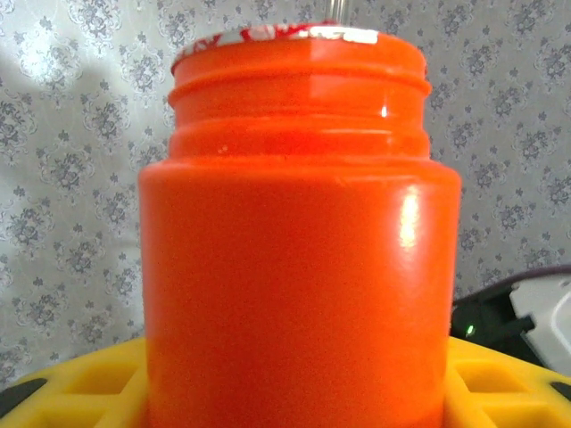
Give me the depth of the spot at <485, 282>.
67.8 cm.
Along the viewing direction, how far away is the spot at <287, 144>?
4.9 cm.
From the camera, how far is the spot at <525, 311>?
24.7 cm.
Is the spot at <249, 219> at a shallower depth than the spot at <1, 319>?
Yes.
I need to know which is nearer the camera, the spot at <122, 60> or the spot at <516, 197>.
The spot at <122, 60>.
